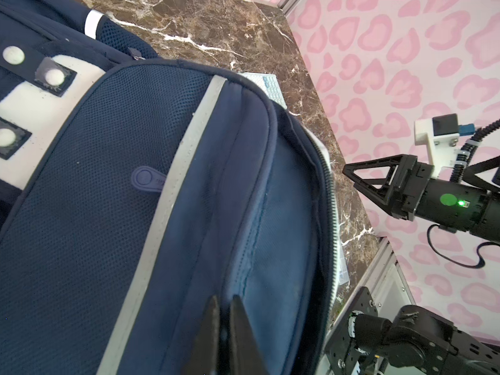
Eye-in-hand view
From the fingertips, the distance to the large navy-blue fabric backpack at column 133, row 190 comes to 8.1 cm.
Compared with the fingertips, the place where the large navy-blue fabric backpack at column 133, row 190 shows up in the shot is higher.
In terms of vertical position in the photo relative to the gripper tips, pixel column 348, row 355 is further down.
